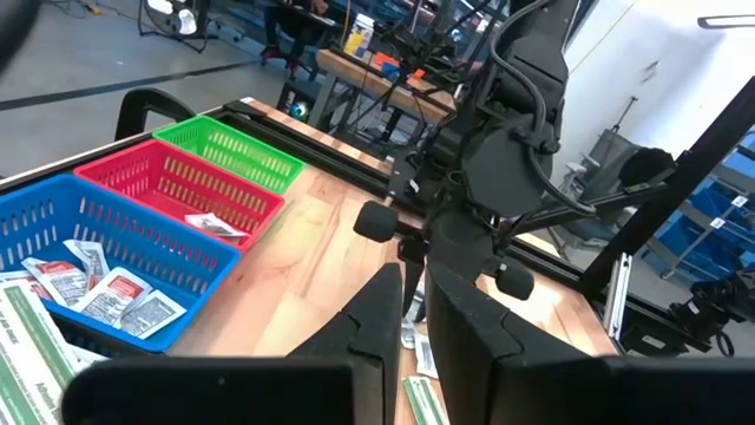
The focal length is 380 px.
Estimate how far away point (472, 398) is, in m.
0.07
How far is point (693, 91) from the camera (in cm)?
353.9
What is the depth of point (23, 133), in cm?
166.9
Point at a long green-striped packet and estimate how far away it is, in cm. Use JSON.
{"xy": [38, 360], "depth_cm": 19.0}
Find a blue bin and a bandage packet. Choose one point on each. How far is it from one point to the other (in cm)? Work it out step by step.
Blue bin: pixel (59, 210), depth ≈ 29.7 cm
Bandage packet: pixel (122, 289), depth ≈ 28.7 cm
Offset across the image ≈ 8.2 cm
Depth offset = 29.7 − 28.7 = 1.0 cm
Straight-line distance = √(offset across the image² + depth offset²) = √(8.2² + 1.0²) = 8.3 cm
